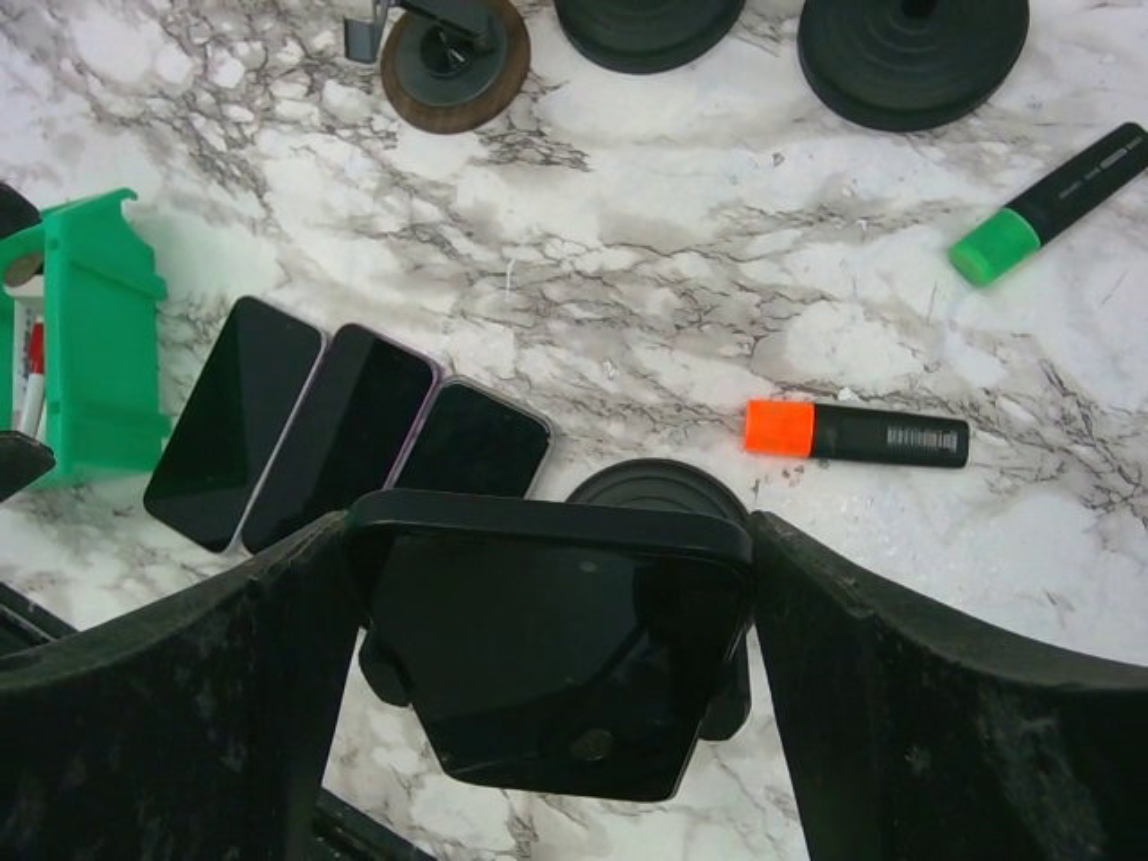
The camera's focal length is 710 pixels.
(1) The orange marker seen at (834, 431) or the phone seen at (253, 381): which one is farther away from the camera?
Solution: The phone
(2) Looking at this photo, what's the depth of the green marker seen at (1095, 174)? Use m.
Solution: 0.335 m
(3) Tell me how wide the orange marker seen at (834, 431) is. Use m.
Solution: 0.024 m
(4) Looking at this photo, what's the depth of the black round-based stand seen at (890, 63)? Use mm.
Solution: 357 mm
